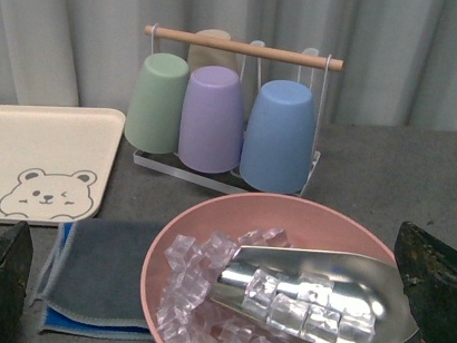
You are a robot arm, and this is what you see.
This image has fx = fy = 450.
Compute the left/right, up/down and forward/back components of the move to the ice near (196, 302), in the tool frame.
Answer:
1.3cm right, 21.3cm down, 15.4cm forward
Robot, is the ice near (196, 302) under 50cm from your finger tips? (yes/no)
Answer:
Yes
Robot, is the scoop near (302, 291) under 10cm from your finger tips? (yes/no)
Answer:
No
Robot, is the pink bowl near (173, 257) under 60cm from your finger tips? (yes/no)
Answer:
Yes
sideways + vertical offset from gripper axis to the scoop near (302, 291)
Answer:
9.0cm right, 19.3cm down
